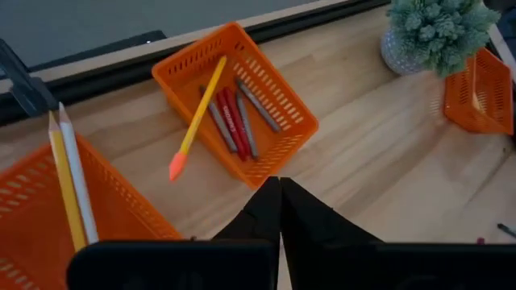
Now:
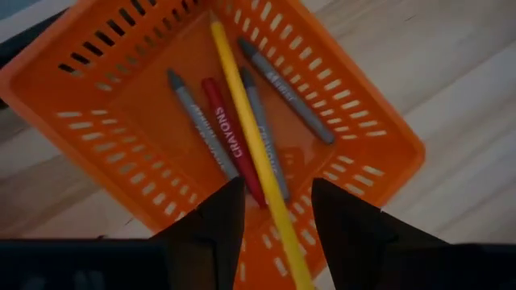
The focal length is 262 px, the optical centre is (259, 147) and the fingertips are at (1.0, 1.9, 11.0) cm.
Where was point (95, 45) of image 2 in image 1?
[182, 65]
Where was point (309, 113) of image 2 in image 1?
[267, 115]
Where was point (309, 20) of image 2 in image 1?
[272, 69]
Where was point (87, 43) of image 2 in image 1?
[180, 63]
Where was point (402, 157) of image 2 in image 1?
[310, 127]
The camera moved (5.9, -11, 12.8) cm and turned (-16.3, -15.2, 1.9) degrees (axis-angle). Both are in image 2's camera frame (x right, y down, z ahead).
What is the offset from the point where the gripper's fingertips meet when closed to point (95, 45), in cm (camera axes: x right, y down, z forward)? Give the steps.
In image 1: (182, 65)
Lens distortion: small
With the camera's turn undone = (182, 65) rotated by (16.3, 15.2, -1.9) degrees = (244, -20)
Disparity in x = 244 − 95 = 149 px
Pixels from centre = 244 − 259 = -15 px
Depth = (focal length × move right − pixels from centre × move ahead) ÷ disparity = (262 × 5.9 − (-15) × 12.8) ÷ 149 = (1545.8 − (-192)) ÷ 149 = 1737.8 ÷ 149 = 11.7 cm
Right of the camera = (x − centre x) × depth ÷ focal length = (95 − 259) × 11.7 ÷ 262 = -7.3 cm
Down from the camera = (y − centre y) × depth ÷ focal length = (45 − 147) × 11.7 ÷ 262 = -4.6 cm
From the fingertips = (right, down, depth) − fingertips = (-7.3, -4.6, 11.7) − (1.0, 1.9, 11.0) = (-8.3, -6.5, 0.7) cm
Between the fingers? no
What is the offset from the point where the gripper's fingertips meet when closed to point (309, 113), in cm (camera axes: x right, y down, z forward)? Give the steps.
In image 1: (267, 115)
Lens distortion: small
With the camera's turn undone = (267, 115) rotated by (16.3, 15.2, -1.9) degrees = (340, 29)
Disparity in y = 29 − 113 = -84 px
Pixels from centre = 29 − 147 = -118 px
Depth = (focal length × move down − pixels from centre × move ahead) ÷ disparity = (262 × (-11) − (-118) × 12.8) ÷ (-84) = (-2882 − (-1510.4)) ÷ (-84) = -1371.6 ÷ (-84) = 16.3 cm
Right of the camera = (x − centre x) × depth ÷ focal length = (309 − 259) × 16.3 ÷ 262 = 3.1 cm
Down from the camera = (y − centre y) × depth ÷ focal length = (113 − 147) × 16.3 ÷ 262 = -2.1 cm
From the fingertips = (right, down, depth) − fingertips = (3.1, -2.1, 16.3) − (1.0, 1.9, 11.0) = (2.1, -4.0, 5.3) cm
Between the fingers? no
